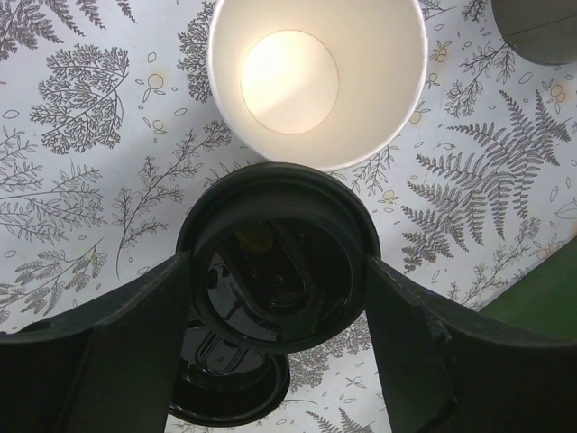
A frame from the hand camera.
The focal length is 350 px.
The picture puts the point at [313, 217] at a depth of 0.13 m.
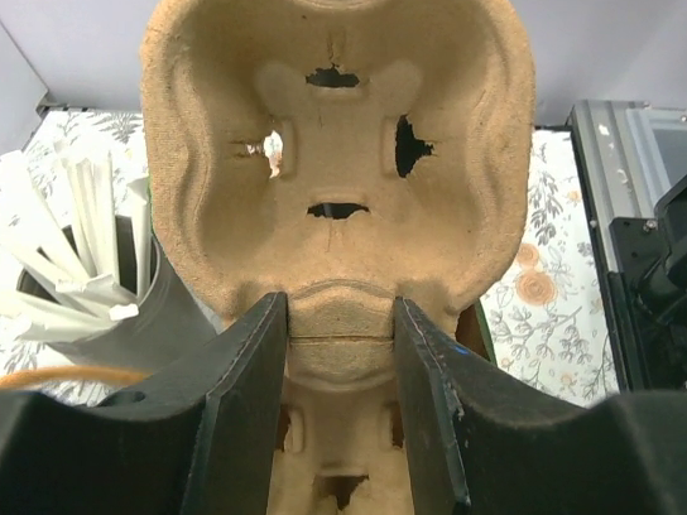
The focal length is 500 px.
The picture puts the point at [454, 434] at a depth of 0.07 m.
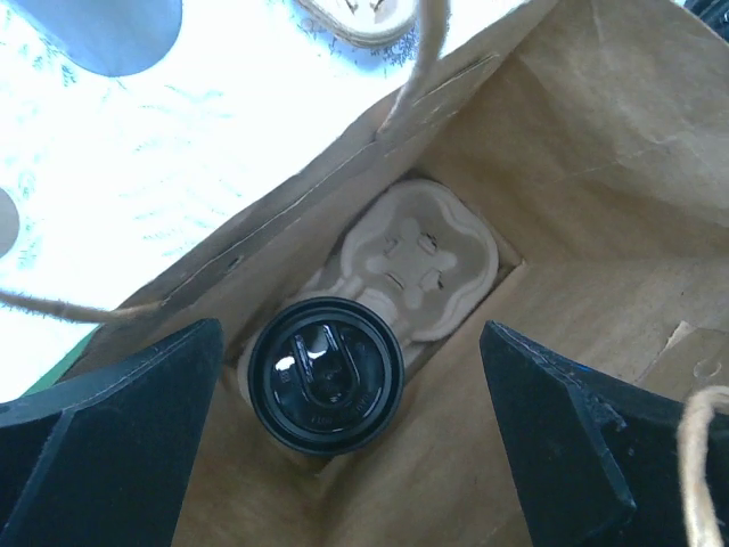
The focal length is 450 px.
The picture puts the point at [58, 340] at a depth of 0.35 m.
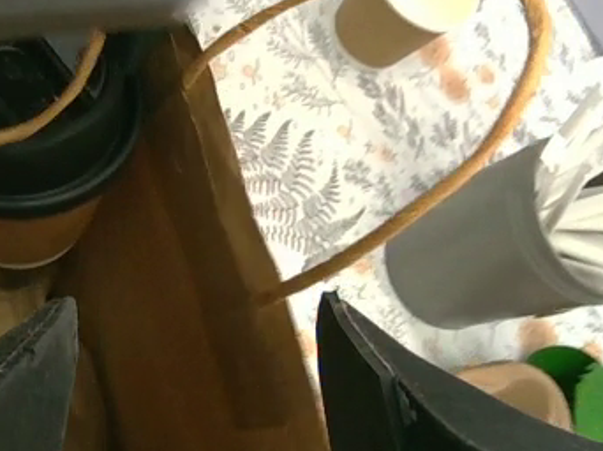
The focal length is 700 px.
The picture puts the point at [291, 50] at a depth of 0.56 m.
